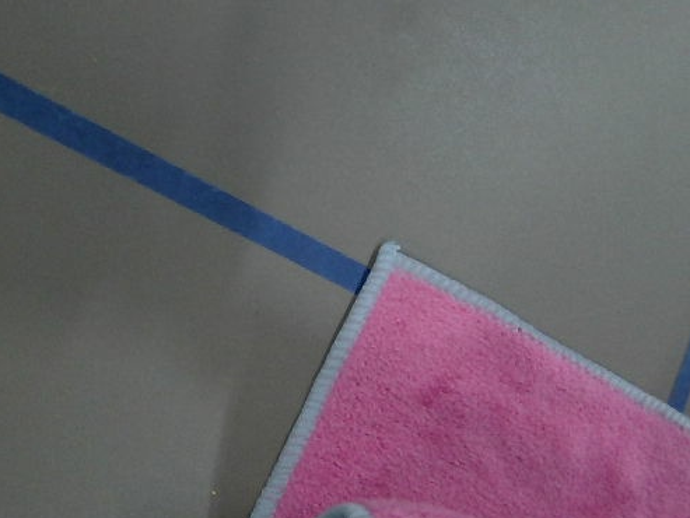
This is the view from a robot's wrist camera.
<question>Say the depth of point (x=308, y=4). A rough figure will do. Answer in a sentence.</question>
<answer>I'd say 0.22 m.</answer>
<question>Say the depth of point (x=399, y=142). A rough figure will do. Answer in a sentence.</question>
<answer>I'd say 0.23 m.</answer>
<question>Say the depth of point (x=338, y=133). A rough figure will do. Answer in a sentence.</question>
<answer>I'd say 0.23 m.</answer>
